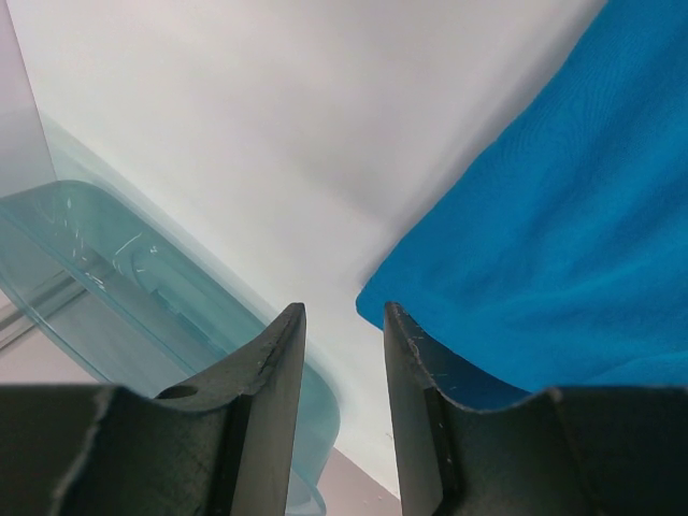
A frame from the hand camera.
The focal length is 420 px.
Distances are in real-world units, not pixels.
Tell me the distance between the point at column 28, row 91 and the point at column 578, row 303.
15.2 inches
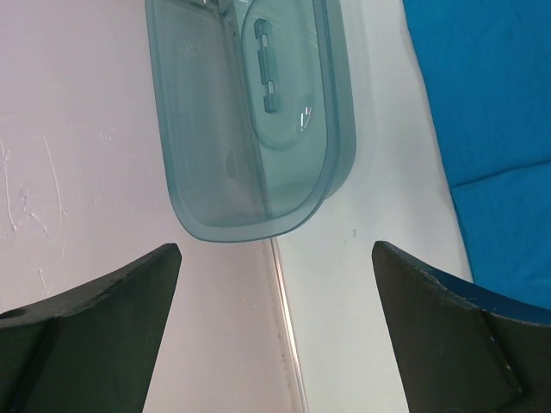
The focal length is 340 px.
Tell me the distance between the point at column 479, row 259 and the point at column 70, row 68.
16.6 inches
